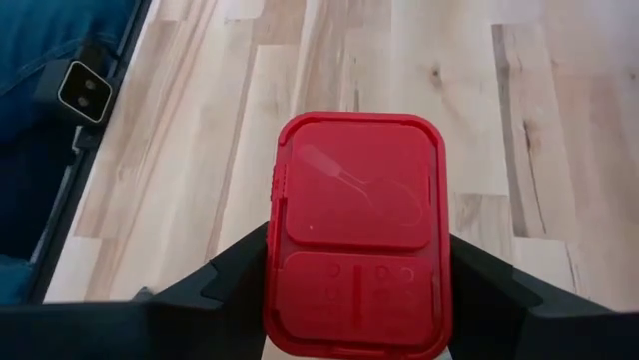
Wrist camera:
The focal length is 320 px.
Point (322,124) further away than point (151,233)? Answer yes or no.
Answer: no
Tell me the distance from the viewpoint to point (44,27). Roughly is fine.
Answer: approximately 51cm
How much distance lies between point (44,27) and point (151,233), point to point? Roughly is fine.
Answer: approximately 48cm
Estimate how far from the lens point (428,157) is. Roughly is fine.
Answer: approximately 9cm
Camera-wise, point (553,33) or point (374,150), which is closer?
Answer: point (374,150)
Depth reading at point (465,196)? Roughly is fine.
Answer: approximately 24cm
Distance between point (465,196) and point (374,150) please
Roughly is fine.
Answer: approximately 18cm
